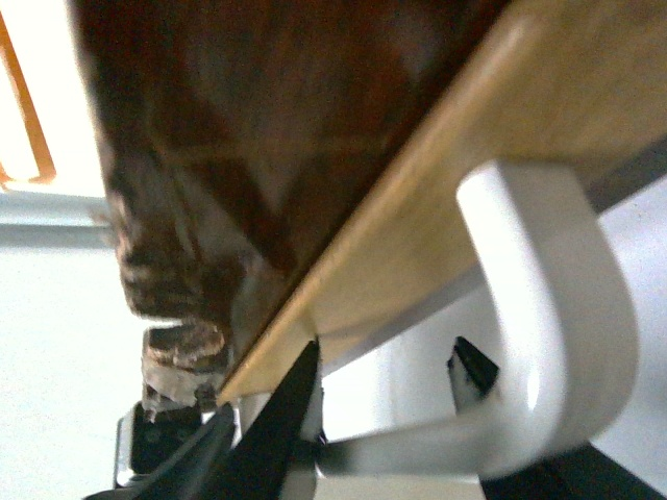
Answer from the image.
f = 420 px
1. Tell me how far into the scene the surface at x=377, y=65 sits, measured from the camera. I need it in cm. A rough figure will do.
About 6 centimetres.
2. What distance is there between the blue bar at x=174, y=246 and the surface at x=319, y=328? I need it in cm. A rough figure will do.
I can't find the blue bar in this picture.
3. From the camera, how far is the white curved bar at x=563, y=344? I need it in cm. A rough figure will do.
Maybe 5 centimetres.
